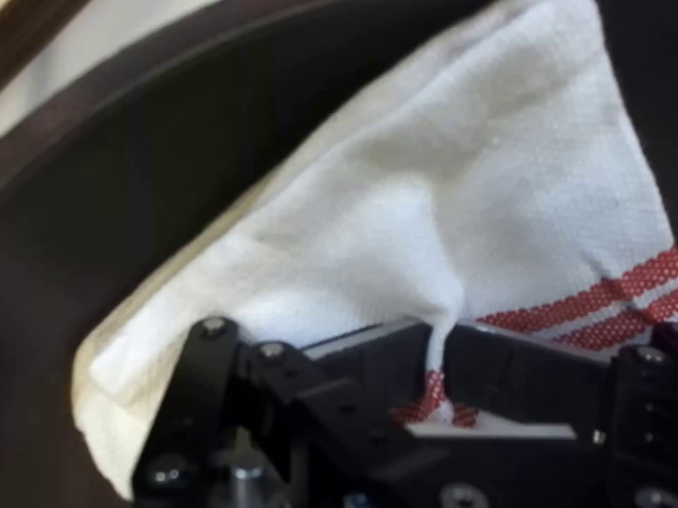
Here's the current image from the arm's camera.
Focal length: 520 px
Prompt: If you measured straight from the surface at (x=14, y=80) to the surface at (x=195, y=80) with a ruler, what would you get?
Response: 7.1 centimetres

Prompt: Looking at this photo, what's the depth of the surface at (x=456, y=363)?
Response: 14.5 centimetres

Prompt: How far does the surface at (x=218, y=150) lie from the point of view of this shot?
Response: 13.4 centimetres

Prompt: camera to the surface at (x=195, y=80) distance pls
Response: 11.5 centimetres

